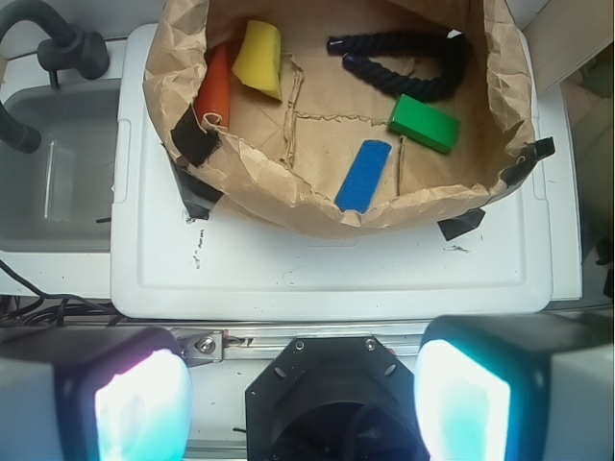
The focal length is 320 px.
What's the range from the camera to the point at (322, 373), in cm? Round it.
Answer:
25 centimeters
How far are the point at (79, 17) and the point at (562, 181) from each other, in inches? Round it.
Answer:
20 inches
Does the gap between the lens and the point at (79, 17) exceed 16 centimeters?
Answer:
yes
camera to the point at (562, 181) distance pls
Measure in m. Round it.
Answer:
0.29 meters
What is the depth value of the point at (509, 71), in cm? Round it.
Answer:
19 centimeters
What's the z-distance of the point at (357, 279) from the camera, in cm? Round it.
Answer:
29 centimeters
